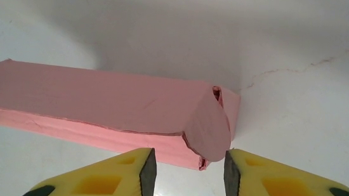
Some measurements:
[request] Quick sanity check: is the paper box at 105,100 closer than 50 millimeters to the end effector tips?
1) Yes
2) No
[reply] 2) No
